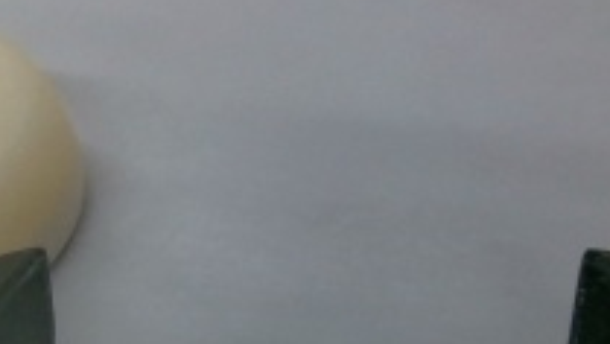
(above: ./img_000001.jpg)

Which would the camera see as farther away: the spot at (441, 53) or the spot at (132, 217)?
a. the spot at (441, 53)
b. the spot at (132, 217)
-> a
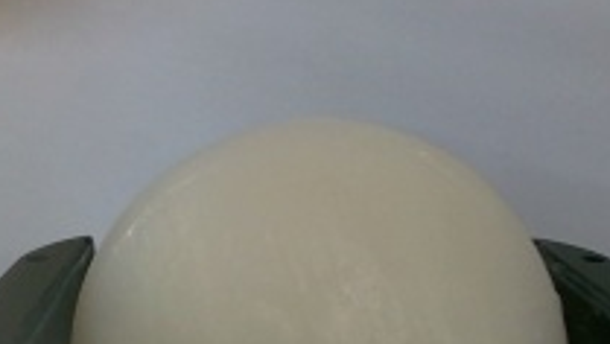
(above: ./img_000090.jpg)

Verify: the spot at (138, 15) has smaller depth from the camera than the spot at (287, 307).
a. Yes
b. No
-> b
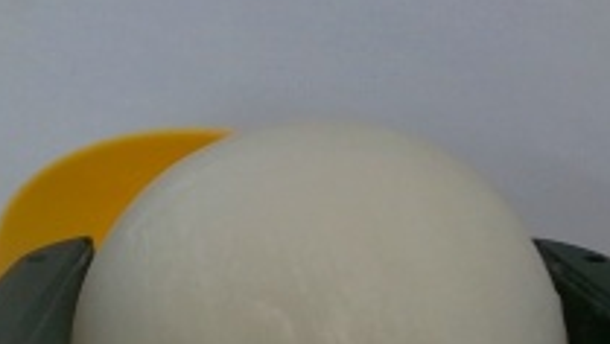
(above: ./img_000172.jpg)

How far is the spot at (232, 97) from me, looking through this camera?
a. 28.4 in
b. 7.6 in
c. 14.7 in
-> b
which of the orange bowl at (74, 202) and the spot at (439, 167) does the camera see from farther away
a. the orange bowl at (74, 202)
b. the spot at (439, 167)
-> a
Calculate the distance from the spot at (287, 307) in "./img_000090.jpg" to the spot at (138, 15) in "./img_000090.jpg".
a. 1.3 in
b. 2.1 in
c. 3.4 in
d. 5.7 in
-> d
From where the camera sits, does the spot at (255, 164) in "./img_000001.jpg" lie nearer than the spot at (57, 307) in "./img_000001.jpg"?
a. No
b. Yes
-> a
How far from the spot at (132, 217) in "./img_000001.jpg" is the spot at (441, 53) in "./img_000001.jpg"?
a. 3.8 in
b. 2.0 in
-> a
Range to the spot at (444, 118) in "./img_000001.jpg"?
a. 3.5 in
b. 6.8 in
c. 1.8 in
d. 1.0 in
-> b
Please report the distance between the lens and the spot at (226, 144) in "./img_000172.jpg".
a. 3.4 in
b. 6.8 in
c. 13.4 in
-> a
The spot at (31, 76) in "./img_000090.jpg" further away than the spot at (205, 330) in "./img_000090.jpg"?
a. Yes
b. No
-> a
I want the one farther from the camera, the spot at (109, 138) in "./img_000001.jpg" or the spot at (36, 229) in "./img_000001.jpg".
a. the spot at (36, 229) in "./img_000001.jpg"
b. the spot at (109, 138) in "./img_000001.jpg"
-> b
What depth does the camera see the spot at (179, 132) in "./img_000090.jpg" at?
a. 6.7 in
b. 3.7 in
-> a
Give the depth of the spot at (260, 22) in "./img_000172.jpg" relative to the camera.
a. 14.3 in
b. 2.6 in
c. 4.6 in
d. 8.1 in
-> d
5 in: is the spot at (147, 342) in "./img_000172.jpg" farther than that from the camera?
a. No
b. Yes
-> a
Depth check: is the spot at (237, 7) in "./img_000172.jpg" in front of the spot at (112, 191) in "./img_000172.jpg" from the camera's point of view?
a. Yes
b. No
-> b
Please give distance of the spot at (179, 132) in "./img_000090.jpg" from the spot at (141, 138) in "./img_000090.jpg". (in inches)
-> 0.4 in
